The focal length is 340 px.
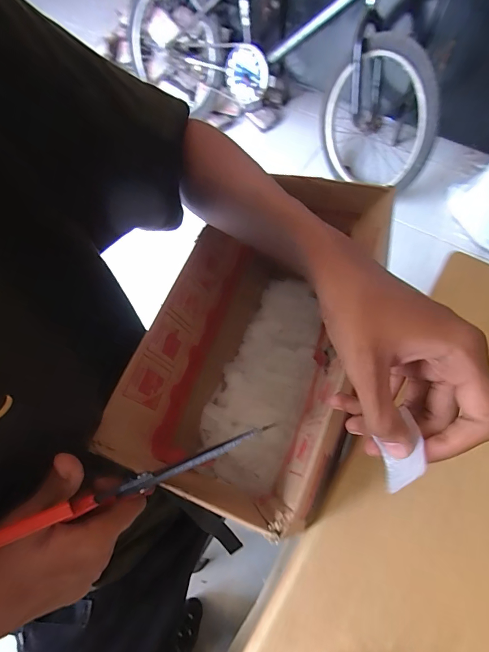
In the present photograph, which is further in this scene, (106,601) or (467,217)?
(467,217)

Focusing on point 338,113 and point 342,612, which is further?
point 338,113

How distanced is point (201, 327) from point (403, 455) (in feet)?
0.795

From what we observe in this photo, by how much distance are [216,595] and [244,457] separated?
0.711m

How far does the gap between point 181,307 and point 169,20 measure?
1.721 meters

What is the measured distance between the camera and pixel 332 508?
278mm

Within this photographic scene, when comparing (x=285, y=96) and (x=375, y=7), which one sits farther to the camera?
(x=285, y=96)

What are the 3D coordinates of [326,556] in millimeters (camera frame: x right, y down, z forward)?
(68, 193, 263)

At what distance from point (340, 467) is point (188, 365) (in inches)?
7.08

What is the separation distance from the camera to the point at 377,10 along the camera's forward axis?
1.103m

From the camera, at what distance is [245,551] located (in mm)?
861

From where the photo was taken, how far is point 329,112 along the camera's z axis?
143.5cm

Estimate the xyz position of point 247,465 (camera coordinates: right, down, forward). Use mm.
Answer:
(4, 166, 383)

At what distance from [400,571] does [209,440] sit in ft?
0.801

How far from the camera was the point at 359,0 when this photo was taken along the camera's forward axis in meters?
1.138

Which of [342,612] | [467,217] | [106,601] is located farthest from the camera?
[467,217]

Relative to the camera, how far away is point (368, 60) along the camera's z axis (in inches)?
46.81

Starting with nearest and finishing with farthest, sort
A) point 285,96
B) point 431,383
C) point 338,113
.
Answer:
point 431,383, point 338,113, point 285,96

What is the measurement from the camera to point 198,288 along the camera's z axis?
1.171ft

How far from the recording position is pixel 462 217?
1.292 metres

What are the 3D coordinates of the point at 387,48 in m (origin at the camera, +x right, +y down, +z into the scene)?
(0.445, -0.841, 1.113)

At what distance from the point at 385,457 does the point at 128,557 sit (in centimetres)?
35.9

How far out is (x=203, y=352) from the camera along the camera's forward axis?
38.1 centimetres
